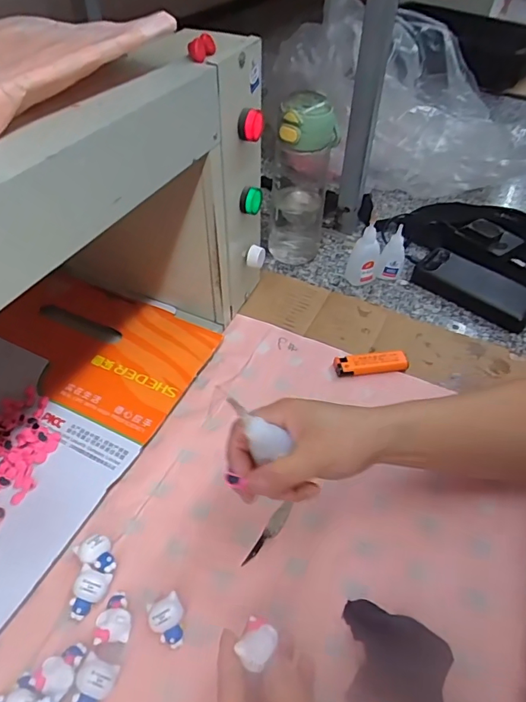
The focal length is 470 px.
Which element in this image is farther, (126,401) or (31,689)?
(126,401)

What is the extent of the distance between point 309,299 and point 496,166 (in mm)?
385

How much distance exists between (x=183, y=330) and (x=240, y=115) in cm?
23.3

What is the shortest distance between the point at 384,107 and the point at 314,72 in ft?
0.738

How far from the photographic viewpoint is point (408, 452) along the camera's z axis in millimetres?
353

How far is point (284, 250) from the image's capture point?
685 millimetres

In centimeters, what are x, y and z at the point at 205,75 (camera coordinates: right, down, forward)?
(-4.6, -21.9, 37.7)

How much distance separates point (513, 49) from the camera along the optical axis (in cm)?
97.8

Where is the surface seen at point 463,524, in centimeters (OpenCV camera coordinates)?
(17.0, 14.7, 40.1)

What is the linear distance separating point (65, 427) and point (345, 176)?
0.562 metres

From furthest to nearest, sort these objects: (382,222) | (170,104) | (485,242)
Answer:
(382,222) → (485,242) → (170,104)

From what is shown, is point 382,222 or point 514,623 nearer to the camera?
point 514,623

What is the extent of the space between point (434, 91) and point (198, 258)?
646 millimetres

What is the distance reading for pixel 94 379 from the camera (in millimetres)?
497

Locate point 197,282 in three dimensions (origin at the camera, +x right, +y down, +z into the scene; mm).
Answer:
(-73, -76, 526)

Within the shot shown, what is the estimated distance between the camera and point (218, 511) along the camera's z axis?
16.24 inches

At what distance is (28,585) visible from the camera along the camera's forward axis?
362 millimetres

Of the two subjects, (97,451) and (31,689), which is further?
(97,451)

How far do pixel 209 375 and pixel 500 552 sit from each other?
316 mm

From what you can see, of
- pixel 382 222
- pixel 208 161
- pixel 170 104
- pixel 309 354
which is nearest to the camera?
pixel 170 104

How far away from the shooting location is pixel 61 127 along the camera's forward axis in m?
0.294

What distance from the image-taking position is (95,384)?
1.618 ft

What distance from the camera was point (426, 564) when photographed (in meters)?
0.392
